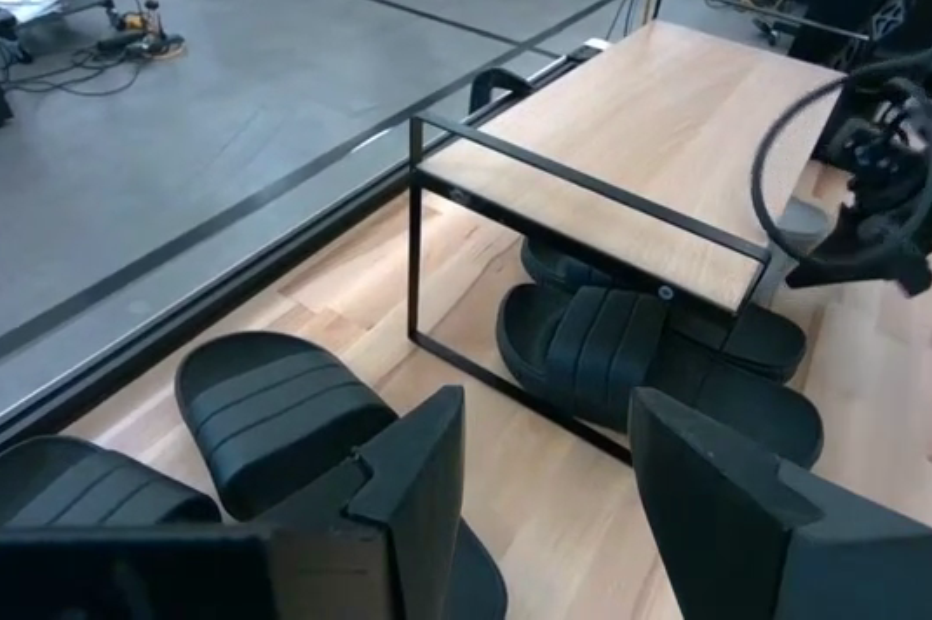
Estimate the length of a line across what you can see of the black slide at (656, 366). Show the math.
Physical span: about 22.5 cm
Endpoints: (498, 336), (800, 394)
Apparent span = sqrt((800 - 498)^2 + (394 - 336)^2) = 308 px
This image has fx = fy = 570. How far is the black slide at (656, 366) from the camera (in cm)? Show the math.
Distance from the camera = focal length * physical span / apparent span = 570 * 22.5 / 308 = 41.6 cm
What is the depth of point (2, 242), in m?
1.704
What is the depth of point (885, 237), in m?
0.370
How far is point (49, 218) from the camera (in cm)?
180.6
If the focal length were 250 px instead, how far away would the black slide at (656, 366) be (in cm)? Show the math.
Distance from the camera = focal length * physical span / apparent span = 250 * 22.5 / 308 = 18.3 cm
